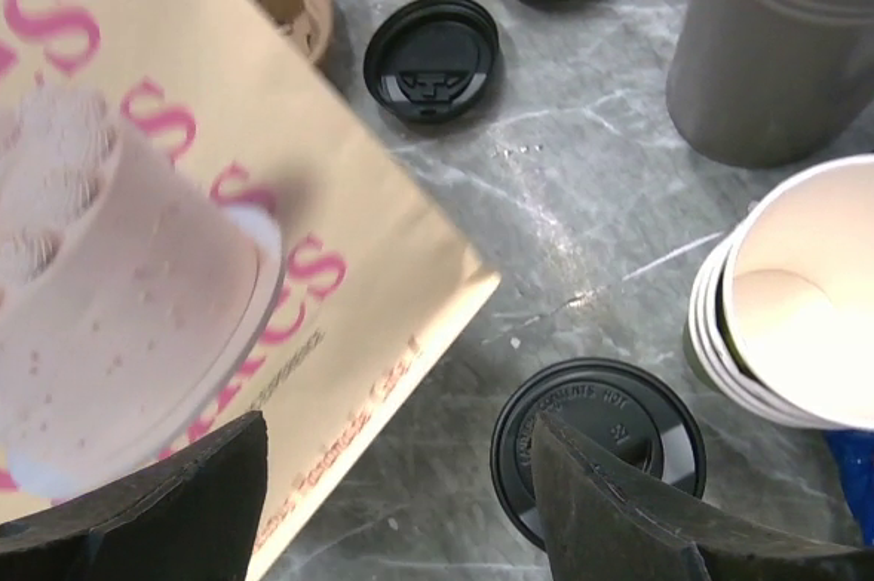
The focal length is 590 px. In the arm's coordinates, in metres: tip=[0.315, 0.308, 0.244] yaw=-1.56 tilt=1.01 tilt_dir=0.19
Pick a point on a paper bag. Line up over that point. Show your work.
Paper bag: pixel (208, 92)
Spot straight below the gripper: (511, 422)
Error right in the image ≈ -0.065 m
Error up in the image ≈ 0.103 m
Image right, in the arm's axes = (cos(yaw), sin(yaw)) = (cos(-1.56), sin(-1.56)) = (0.011, -1.000)
Image up, in the arm's axes = (-sin(yaw), cos(yaw)) = (1.000, 0.011)
Move = error right × image right + error up × image up = -0.065 × (0.011, -1.000) + 0.103 × (1.000, 0.011) = (0.102, 0.066) m
Goal = tip + move = (0.315, 0.308) + (0.102, 0.066) = (0.417, 0.374) m
Distance to move = √(0.102² + 0.066²) = 0.121 m
Lined up already (within 0.02 m)? 0.121 ≥ 0.02, so no
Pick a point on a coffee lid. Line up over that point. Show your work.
Coffee lid: pixel (432, 52)
Spot straight below the gripper: (511, 422)
Error right in the image ≈ -0.048 m
Error up in the image ≈ 0.251 m
Image right, in the arm's axes = (cos(yaw), sin(yaw)) = (cos(-1.56), sin(-1.56)) = (0.011, -1.000)
Image up, in the arm's axes = (-sin(yaw), cos(yaw)) = (1.000, 0.011)
Move = error right × image right + error up × image up = -0.048 × (0.011, -1.000) + 0.251 × (1.000, 0.011) = (0.250, 0.051) m
Goal = tip + move = (0.315, 0.308) + (0.250, 0.051) = (0.565, 0.359) m
Distance to move = √(0.250² + 0.051²) = 0.255 m
Lined up already (within 0.02 m)? 0.255 ≥ 0.02, so no
